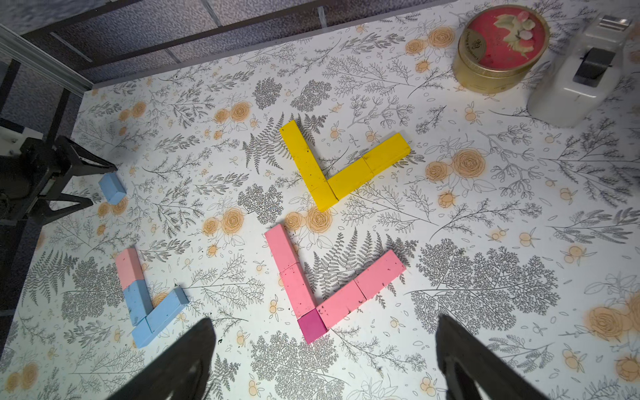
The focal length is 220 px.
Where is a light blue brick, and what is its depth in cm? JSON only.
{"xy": [136, 293], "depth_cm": 36.5}
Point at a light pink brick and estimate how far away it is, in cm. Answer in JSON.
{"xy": [296, 285], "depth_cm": 30.6}
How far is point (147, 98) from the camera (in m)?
0.502
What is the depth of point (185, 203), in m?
0.405
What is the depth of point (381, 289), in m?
0.280
